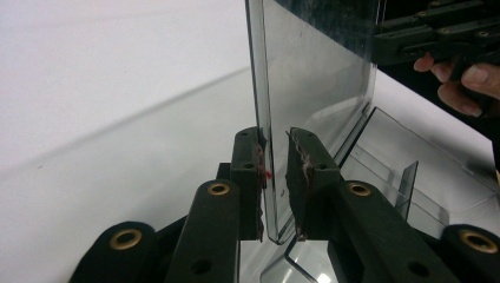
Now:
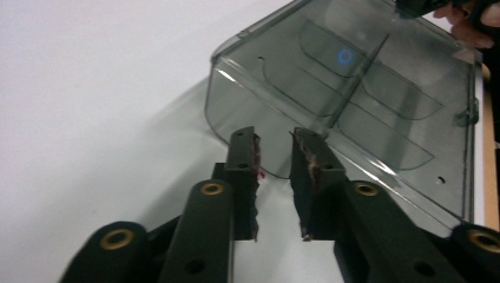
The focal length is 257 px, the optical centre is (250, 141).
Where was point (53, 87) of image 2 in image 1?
hidden
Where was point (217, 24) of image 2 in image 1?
hidden
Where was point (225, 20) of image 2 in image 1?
hidden
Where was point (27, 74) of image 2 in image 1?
[77, 223]
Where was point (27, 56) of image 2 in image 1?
[78, 197]
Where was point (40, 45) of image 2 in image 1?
[90, 182]
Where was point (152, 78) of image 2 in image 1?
hidden
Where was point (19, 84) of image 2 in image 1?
[68, 238]
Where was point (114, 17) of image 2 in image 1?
[161, 139]
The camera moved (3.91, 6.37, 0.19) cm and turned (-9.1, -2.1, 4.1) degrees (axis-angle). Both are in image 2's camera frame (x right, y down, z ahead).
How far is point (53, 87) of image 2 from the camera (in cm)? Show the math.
Match in image 1: hidden, so can't triangulate
Estimated depth ≈ 13.8 cm
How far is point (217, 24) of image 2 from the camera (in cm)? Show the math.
Match in image 1: hidden, so can't triangulate
Estimated depth ≈ 21.0 cm
